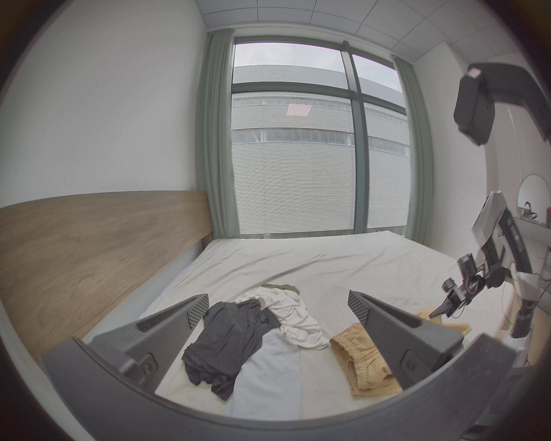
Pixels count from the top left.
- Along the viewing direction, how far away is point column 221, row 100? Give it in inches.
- Approximately 43.9 inches
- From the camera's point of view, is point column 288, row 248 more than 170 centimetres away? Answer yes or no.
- No
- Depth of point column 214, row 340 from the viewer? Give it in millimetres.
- Approximately 345 millimetres
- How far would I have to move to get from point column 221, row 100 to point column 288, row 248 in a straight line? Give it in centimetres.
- Approximately 147.8 centimetres
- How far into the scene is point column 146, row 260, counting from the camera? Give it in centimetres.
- Approximately 52.7 centimetres
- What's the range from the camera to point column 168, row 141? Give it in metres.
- Approximately 0.797 metres
